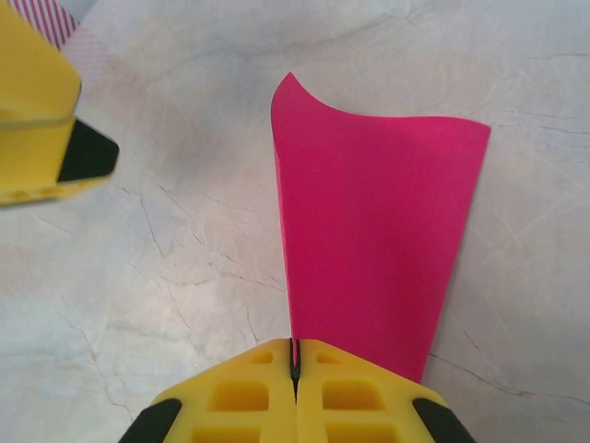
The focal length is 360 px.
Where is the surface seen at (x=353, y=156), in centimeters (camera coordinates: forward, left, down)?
(15.9, -2.8, -2.9)

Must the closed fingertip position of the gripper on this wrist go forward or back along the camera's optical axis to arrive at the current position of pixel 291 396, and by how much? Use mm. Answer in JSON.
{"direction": "back", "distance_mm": 29}

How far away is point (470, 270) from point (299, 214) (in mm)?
71

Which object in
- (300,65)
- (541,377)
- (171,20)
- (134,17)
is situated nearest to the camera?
(541,377)

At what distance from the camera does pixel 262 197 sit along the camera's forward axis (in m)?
0.184

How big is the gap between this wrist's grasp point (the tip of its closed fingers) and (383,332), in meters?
0.045

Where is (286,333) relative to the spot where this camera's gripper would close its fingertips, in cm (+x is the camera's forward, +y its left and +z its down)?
(5.5, 0.3, 1.0)

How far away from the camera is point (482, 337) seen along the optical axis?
113mm

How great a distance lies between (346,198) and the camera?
151mm

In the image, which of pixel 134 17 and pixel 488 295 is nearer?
pixel 488 295

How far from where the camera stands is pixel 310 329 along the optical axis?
0.133m

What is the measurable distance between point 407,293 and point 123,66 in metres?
0.341

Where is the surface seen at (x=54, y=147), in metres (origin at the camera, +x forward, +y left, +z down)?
(0.145, 0.095, -0.031)

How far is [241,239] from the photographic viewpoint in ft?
0.590

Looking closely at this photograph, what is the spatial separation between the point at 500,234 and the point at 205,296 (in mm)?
130

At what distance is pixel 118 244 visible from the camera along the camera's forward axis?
0.232 m

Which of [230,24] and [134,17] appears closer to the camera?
[230,24]

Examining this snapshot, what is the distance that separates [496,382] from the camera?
0.106 metres

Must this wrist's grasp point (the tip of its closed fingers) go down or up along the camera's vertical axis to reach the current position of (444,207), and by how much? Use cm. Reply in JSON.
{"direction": "up", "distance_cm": 4.1}

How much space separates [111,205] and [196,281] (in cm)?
11.5

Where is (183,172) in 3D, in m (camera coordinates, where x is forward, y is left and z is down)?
(0.227, 0.067, -0.032)

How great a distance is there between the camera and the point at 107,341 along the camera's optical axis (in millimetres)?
201

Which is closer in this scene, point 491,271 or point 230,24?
point 491,271

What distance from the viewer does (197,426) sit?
5.7cm

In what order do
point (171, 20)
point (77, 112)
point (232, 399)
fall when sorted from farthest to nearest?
point (77, 112)
point (171, 20)
point (232, 399)

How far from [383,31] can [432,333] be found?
0.497ft

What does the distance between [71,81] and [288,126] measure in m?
0.109
